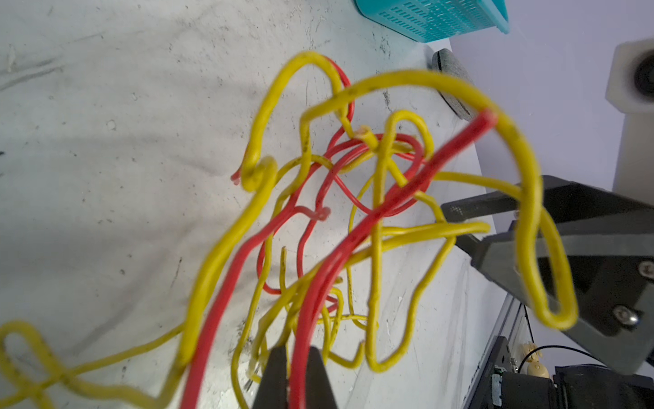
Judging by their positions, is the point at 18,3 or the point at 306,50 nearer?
the point at 18,3

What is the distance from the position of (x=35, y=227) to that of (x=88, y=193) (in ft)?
0.065

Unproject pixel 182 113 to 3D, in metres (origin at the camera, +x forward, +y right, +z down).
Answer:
(0.148, -0.075, -0.044)

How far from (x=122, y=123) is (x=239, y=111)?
6.7 centimetres

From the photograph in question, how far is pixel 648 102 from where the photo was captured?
0.521ft

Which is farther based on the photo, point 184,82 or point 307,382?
point 184,82

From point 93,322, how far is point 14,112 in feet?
0.253

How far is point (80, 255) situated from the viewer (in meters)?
0.107

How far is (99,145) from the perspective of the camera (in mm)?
117

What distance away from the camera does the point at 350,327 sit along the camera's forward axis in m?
0.228

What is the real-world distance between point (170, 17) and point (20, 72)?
75mm

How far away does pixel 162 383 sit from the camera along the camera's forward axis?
0.124 metres

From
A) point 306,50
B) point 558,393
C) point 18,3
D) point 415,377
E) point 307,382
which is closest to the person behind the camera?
point 307,382

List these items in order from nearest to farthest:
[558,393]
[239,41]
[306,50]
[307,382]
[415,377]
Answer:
[307,382] < [239,41] < [306,50] < [415,377] < [558,393]

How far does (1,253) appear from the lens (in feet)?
0.297

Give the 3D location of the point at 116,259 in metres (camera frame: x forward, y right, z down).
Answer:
(0.117, -0.086, 0.021)

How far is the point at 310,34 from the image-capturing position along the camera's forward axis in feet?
0.810

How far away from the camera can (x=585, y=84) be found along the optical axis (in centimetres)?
57.7

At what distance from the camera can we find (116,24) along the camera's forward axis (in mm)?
128

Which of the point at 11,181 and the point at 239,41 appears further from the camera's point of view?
the point at 239,41

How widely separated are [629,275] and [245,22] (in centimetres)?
23.5

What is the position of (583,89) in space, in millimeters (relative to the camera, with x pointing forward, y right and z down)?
(580, 447, -190)

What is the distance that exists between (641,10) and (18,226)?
2.608 feet
